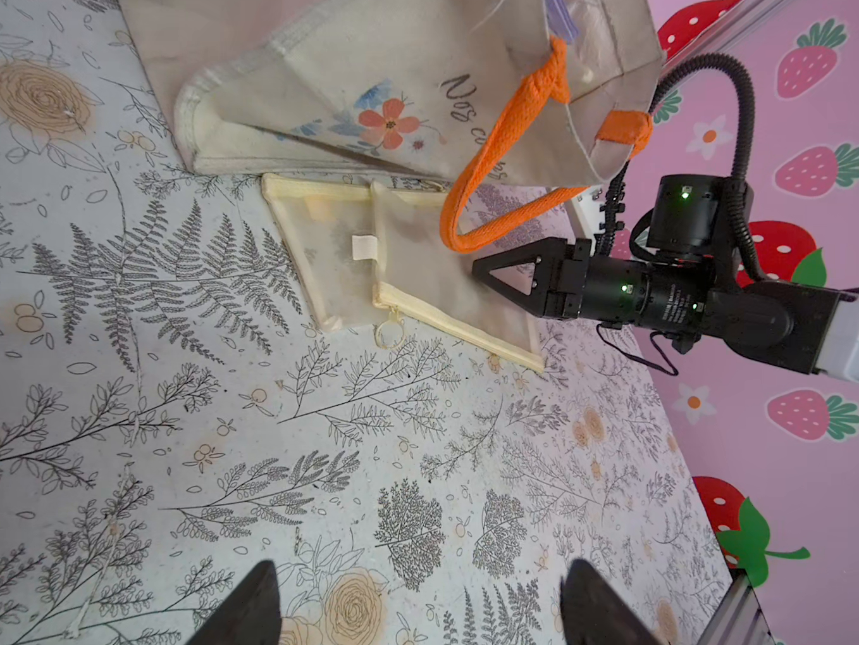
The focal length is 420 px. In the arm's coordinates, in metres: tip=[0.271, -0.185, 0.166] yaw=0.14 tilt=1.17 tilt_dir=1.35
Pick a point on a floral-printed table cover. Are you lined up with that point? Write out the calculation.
Floral-printed table cover: at (107, 423)
Going straight down, the gripper lands at: (211, 601)
Offset right in the picture ≈ -0.064 m
Offset up in the picture ≈ 0.066 m
Picture right, in the arm's axes = (cos(yaw), sin(yaw)) = (cos(0.14), sin(0.14)) = (0.990, 0.140)
Picture up, in the arm's axes = (-sin(yaw), cos(yaw)) = (-0.140, 0.990)
Move = offset right × picture right + offset up × picture up = -0.064 × (0.990, 0.140) + 0.066 × (-0.140, 0.990) = (-0.073, 0.056) m
Target = tip + move = (0.271, -0.185) + (-0.073, 0.056) = (0.198, -0.129) m
Length of the move = √((-0.073)² + 0.056²) = 0.092 m
Lined up (within 0.02 m)? 0.092 ≥ 0.02, so no
